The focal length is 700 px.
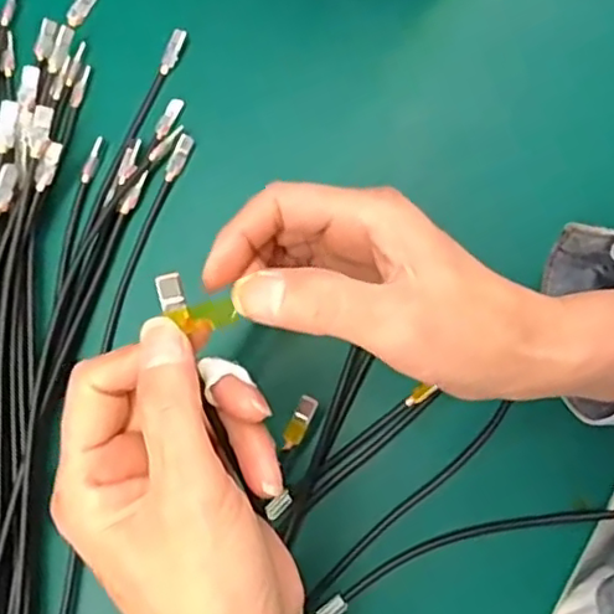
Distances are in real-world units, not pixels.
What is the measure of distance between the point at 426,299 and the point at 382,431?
12.9 cm

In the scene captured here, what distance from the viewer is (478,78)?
37.4 cm

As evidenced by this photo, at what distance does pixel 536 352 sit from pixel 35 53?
29.5cm

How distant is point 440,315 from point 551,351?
47 mm

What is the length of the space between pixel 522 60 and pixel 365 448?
0.743ft

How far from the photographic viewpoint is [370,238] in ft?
0.785

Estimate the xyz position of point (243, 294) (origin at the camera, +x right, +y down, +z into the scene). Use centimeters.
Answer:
(-1.9, -0.5, 22.1)

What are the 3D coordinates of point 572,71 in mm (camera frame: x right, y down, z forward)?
(152, -135, 379)

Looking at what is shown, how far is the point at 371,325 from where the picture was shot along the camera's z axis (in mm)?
219

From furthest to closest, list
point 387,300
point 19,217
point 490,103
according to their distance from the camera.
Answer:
point 490,103, point 19,217, point 387,300

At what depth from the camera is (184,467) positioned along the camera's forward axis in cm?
21.8

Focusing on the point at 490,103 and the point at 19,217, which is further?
the point at 490,103

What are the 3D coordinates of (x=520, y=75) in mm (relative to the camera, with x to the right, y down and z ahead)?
(120, -131, 376)

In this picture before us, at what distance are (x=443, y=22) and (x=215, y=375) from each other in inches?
9.66

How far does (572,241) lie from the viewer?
306 mm

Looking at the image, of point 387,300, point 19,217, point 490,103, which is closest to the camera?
point 387,300

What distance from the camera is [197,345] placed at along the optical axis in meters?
0.241

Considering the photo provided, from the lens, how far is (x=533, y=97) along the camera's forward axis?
377mm

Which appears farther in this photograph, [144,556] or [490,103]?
[490,103]

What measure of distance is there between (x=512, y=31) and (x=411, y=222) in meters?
0.201

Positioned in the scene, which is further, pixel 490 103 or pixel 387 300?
pixel 490 103

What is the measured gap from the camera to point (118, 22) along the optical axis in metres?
0.367

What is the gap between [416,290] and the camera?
0.226 m
